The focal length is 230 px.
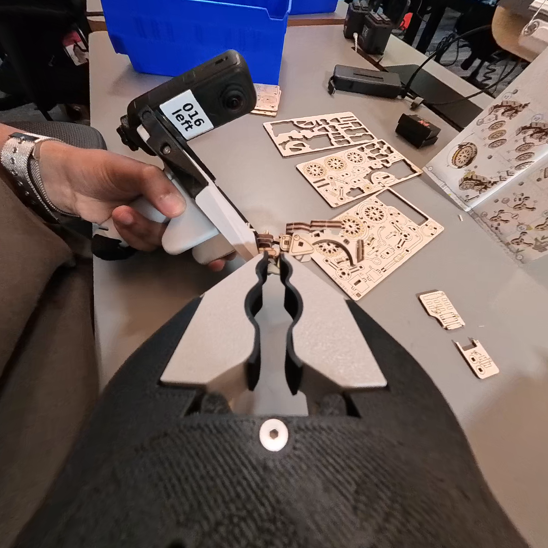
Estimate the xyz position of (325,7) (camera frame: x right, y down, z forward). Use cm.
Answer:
(14.8, -77.3, 67.1)

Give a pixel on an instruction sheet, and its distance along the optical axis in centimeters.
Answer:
[501, 177], 27.0 centimeters

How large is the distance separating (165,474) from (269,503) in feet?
0.067

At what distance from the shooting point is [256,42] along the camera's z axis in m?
0.379

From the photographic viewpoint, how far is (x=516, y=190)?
0.867 feet

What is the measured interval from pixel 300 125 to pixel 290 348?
405 millimetres

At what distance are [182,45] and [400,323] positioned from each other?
1.761ft

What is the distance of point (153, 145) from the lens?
0.158m

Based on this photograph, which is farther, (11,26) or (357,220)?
(11,26)

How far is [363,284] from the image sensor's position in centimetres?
23.7

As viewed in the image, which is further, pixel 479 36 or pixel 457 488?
pixel 479 36

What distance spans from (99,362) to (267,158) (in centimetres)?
30.8

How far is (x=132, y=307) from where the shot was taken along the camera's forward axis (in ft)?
0.695

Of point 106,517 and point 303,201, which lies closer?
point 106,517

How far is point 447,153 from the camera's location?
0.995 ft

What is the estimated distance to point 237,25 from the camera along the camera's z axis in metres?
0.361

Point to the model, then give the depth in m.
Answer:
(298, 244), 0.249 m

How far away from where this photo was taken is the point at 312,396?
7.3cm

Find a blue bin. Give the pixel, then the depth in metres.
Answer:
(193, 33), 0.374 metres

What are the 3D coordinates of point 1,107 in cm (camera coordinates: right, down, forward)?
(-100.6, -61.4, 86.1)
